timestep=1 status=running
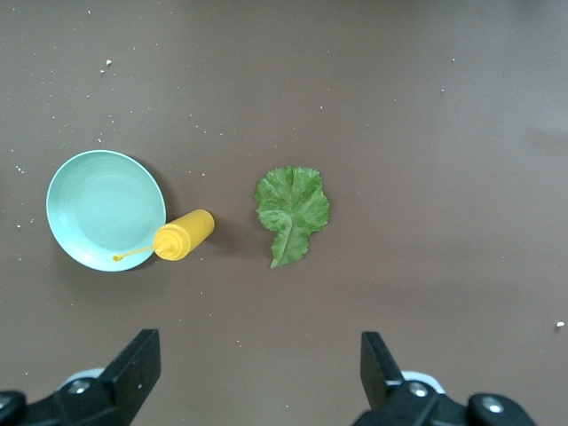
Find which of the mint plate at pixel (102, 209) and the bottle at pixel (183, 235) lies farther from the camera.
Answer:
the mint plate
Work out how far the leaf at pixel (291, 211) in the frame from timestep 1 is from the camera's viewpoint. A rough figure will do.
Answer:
approx. 55 cm
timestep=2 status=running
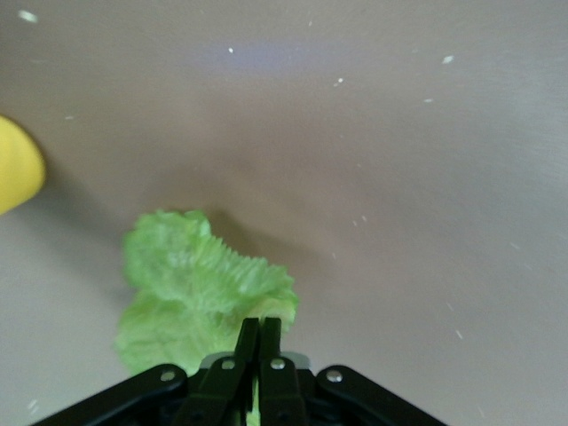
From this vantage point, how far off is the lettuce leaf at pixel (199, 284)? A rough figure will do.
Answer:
approx. 17 cm
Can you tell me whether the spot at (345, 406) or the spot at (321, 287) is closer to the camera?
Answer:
the spot at (345, 406)
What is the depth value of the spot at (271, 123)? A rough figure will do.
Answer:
approx. 15 cm
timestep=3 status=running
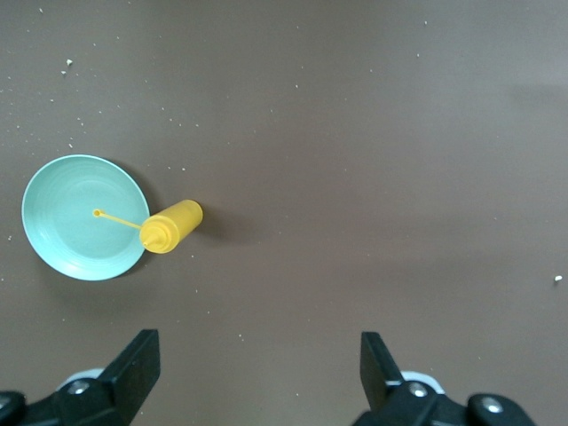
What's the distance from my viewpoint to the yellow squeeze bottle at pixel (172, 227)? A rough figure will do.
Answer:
approx. 41 cm
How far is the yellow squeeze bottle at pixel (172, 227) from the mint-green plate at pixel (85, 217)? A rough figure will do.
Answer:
approx. 23 cm
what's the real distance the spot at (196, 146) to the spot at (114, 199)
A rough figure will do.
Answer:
approx. 16 cm
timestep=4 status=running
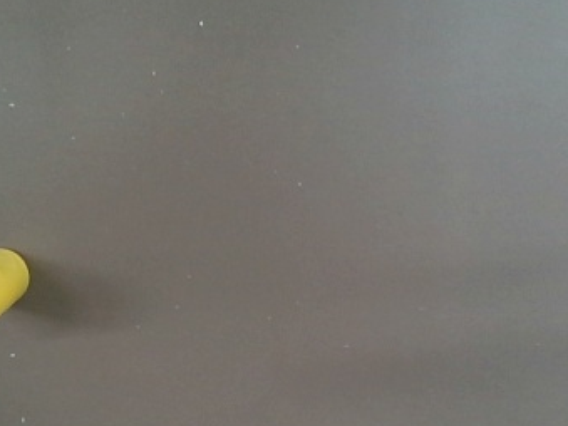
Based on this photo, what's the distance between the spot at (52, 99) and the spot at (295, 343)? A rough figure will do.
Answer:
approx. 28 cm
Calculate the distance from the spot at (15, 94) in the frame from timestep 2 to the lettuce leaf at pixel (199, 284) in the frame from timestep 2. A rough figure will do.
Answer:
approx. 12 cm
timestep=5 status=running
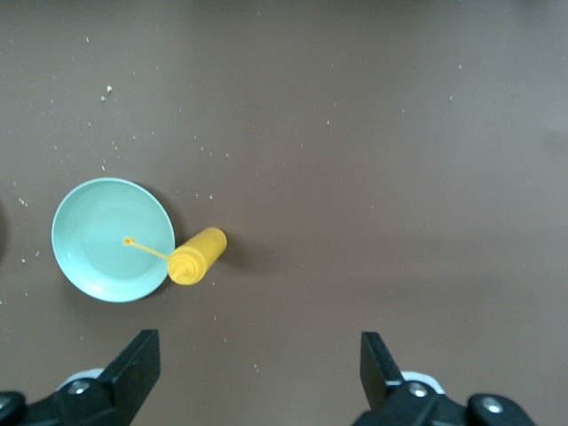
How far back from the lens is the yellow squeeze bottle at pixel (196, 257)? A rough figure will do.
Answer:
approx. 41 cm
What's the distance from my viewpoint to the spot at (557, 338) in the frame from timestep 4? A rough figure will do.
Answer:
approx. 58 cm
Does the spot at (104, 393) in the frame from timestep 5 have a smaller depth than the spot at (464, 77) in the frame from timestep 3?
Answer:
yes
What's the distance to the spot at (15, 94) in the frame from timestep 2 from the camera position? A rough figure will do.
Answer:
approx. 16 cm
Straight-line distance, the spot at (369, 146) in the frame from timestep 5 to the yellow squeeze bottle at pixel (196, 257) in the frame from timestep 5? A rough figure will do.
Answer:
approx. 30 cm
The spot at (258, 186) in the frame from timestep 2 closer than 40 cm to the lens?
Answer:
yes
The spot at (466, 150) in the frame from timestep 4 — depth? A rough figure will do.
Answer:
approx. 56 cm
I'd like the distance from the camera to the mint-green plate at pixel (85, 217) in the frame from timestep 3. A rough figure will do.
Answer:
approx. 55 cm
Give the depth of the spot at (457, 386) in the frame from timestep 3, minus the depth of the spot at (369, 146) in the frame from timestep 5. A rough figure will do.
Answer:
8 cm
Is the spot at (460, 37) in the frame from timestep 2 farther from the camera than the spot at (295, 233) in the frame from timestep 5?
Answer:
no
